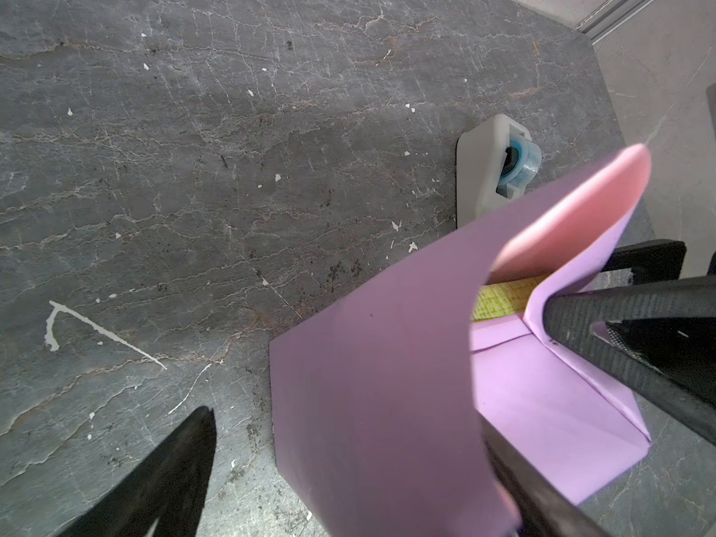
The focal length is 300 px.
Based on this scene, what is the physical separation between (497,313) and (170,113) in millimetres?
234

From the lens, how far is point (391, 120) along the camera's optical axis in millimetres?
296

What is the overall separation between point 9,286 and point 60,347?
40mm

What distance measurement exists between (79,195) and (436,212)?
11.07 inches

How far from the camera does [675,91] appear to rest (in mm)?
528

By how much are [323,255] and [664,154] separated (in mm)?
655

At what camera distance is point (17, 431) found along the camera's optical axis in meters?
0.14

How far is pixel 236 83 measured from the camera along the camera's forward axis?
22.4cm

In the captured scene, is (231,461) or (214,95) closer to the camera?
(231,461)

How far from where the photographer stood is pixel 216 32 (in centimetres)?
22.3

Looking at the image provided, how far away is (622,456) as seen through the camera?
132mm

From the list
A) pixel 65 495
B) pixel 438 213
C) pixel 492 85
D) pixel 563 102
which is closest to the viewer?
pixel 65 495

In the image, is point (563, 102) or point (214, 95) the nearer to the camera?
point (214, 95)

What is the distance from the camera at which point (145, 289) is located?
17.3 centimetres

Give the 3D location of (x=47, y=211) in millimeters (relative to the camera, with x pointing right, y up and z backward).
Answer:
(-179, 30, -155)

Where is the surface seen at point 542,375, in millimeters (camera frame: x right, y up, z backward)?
(73, -40, -129)

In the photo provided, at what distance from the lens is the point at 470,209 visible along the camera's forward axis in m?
0.30
